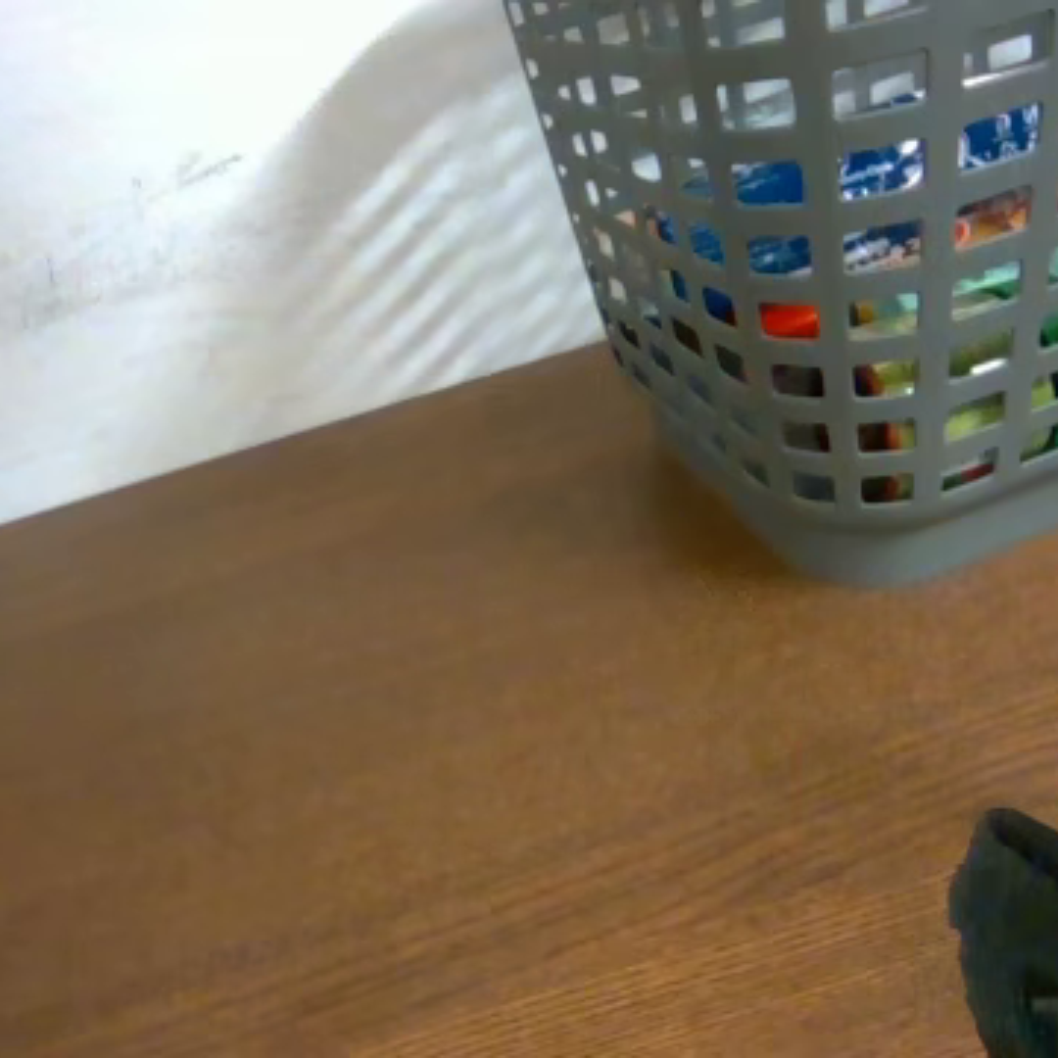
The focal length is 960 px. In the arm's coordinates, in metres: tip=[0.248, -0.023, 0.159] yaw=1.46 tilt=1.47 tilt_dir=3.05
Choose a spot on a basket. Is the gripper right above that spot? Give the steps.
Basket: at (1003, 239)
Where the gripper would land: below the picture
Offset right in the picture ≈ 0.146 m
Offset up in the picture ≈ 0.215 m
Picture right, in the arm's axes = (cos(yaw), sin(yaw)) = (cos(1.46), sin(1.46)) = (0.111, 0.994)
Picture up, in the arm's axes = (-sin(yaw), cos(yaw)) = (-0.994, 0.111)
Move = offset right × picture right + offset up × picture up = 0.146 × (0.111, 0.994) + 0.215 × (-0.994, 0.111) = (-0.198, 0.169) m
New position = tip + move = (0.248, -0.023) + (-0.198, 0.169) = (0.050, 0.146) m
Distance to move = √((-0.198)² + 0.169²) = 0.260 m
Lined up (within 0.02 m)? 0.260 ≥ 0.02, so no
